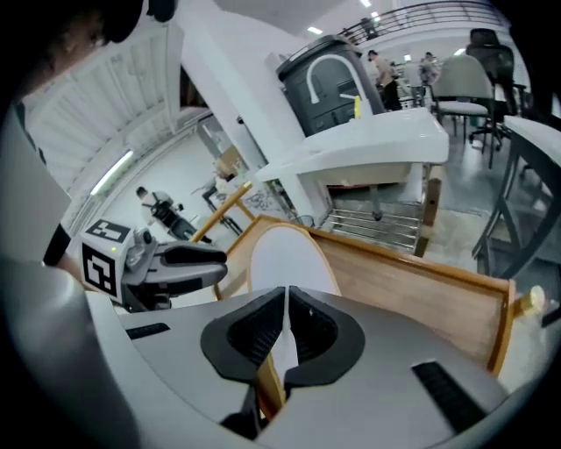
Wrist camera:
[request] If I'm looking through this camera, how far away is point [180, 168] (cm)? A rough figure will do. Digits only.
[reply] 290
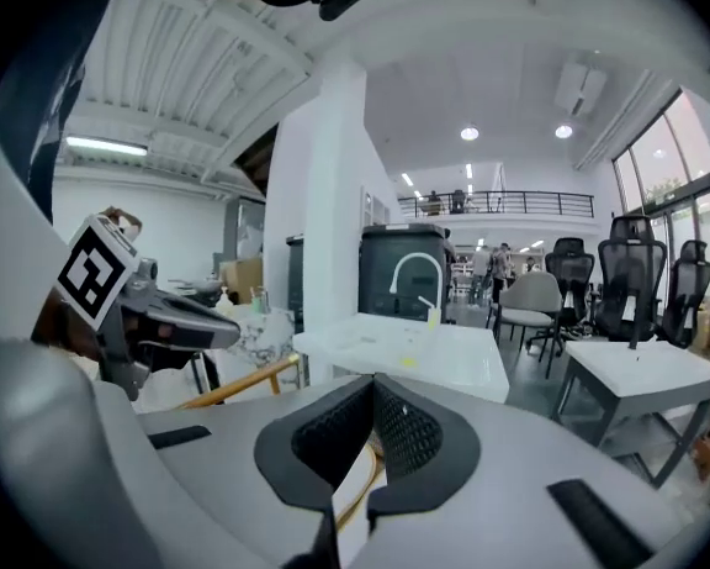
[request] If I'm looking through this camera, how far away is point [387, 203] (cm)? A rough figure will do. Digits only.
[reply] 317
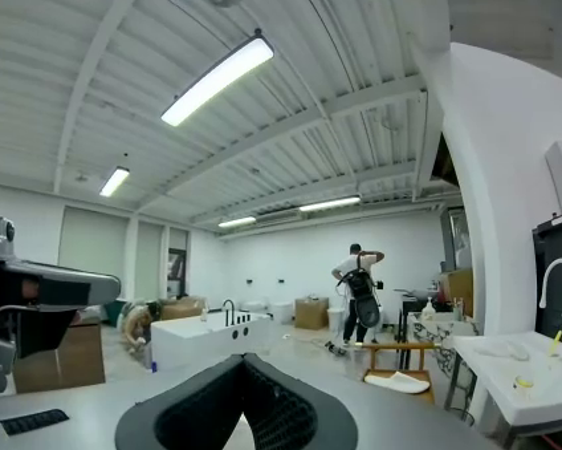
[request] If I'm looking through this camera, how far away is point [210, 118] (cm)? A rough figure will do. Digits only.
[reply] 214
